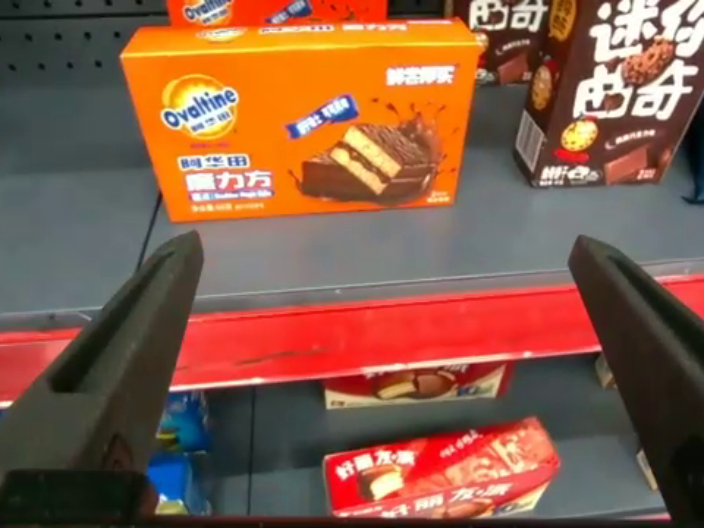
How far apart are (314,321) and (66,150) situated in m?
0.240

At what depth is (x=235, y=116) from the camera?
235 mm

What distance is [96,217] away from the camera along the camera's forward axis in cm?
28.6

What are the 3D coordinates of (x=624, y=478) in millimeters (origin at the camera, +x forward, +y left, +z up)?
(598, -342, -270)

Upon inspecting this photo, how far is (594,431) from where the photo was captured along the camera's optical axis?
0.636m

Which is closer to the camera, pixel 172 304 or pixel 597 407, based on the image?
pixel 172 304

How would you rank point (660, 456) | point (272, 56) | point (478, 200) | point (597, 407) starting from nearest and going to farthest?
point (660, 456) → point (272, 56) → point (478, 200) → point (597, 407)

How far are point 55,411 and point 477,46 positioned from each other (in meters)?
0.228

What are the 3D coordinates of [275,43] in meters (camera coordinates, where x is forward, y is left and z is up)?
(0.220, 0.035, 0.102)

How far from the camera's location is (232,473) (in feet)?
1.896

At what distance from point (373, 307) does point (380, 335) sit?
0.65 inches

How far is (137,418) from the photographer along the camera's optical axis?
0.084 meters

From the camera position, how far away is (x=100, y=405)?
72 mm

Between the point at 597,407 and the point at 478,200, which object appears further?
the point at 597,407

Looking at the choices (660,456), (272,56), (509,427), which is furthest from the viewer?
(509,427)

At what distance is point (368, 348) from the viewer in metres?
0.249

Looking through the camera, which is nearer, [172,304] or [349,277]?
[172,304]

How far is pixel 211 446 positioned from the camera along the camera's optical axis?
0.598 m

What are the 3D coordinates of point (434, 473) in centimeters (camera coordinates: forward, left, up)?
(47.8, -8.3, -20.8)

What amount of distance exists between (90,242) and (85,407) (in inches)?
8.97

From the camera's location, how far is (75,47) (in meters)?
0.408

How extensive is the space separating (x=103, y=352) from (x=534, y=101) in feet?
0.963

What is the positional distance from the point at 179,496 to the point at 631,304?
450 mm
